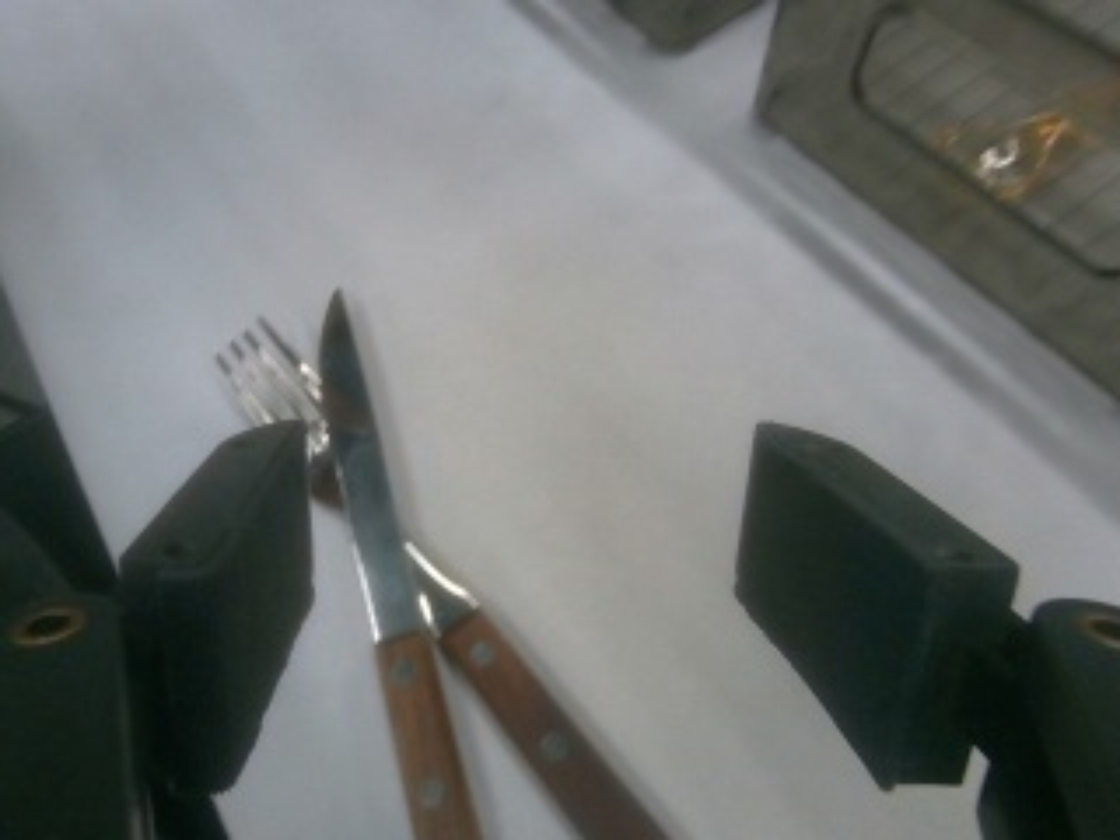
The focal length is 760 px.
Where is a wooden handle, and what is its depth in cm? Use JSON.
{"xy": [600, 796], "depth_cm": 16.8}
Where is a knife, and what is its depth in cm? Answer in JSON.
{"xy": [435, 785], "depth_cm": 17.4}
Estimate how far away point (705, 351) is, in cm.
21.9
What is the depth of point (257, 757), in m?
0.19
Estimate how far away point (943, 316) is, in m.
0.21
